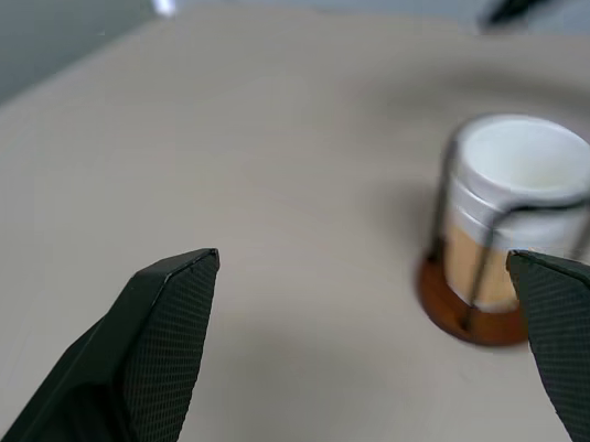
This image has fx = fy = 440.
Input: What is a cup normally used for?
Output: A cup is normally used for holding a drink.
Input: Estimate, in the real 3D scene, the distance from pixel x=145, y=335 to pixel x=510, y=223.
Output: The vector from pixel x=145, y=335 to pixel x=510, y=223 has a length of 0.211 m.
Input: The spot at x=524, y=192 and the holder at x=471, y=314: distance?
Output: distance from the spot at x=524, y=192 to the holder at x=471, y=314 is roughly 0.097 m
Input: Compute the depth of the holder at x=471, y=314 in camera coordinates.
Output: From the viewpoint of this photo, the holder at x=471, y=314 is 0.276 m away.
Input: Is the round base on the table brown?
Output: Yes, it's brown.
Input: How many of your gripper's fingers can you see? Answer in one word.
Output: Two
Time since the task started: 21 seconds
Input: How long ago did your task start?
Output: The task started 21 seconds ago.
